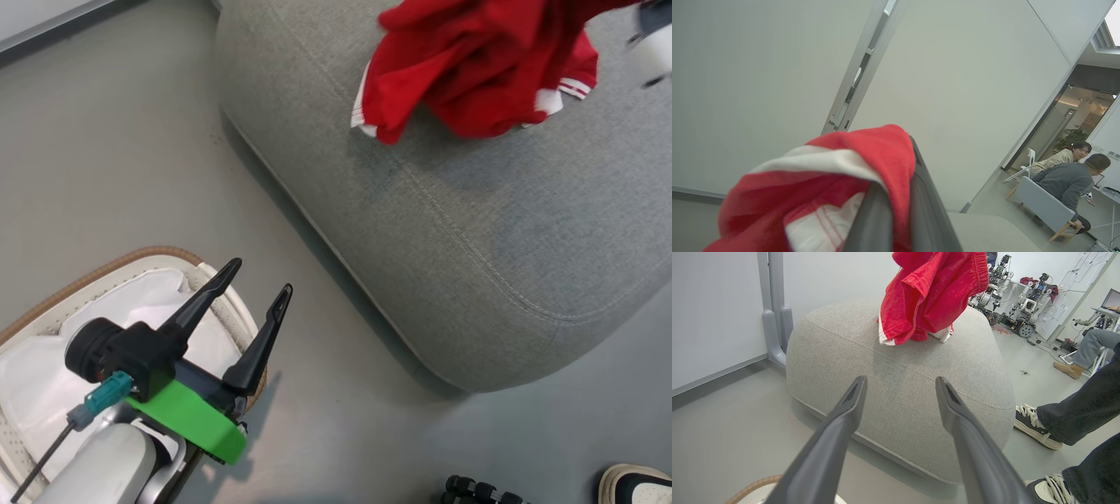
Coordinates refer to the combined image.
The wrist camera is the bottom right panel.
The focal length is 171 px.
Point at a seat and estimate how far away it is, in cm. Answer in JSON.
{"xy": [899, 368], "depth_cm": 33.3}
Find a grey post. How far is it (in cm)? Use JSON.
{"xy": [773, 322], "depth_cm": 56.3}
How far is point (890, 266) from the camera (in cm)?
113.6
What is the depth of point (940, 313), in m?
0.275
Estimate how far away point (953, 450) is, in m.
0.334
